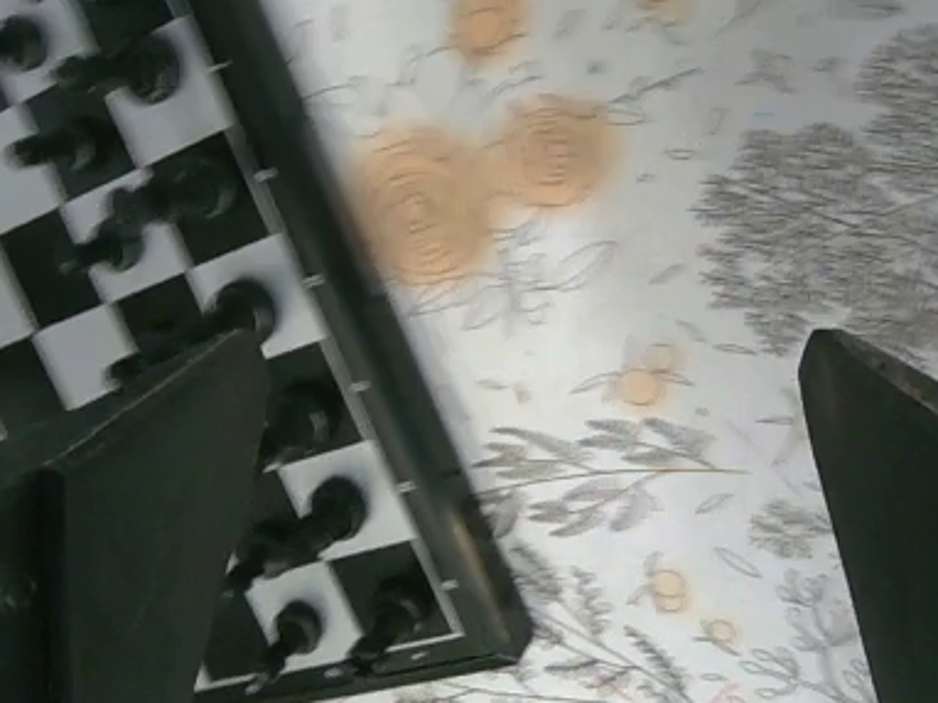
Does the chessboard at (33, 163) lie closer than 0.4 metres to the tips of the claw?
yes
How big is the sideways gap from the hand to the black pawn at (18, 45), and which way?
0.144 metres left
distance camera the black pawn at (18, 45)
0.268 metres
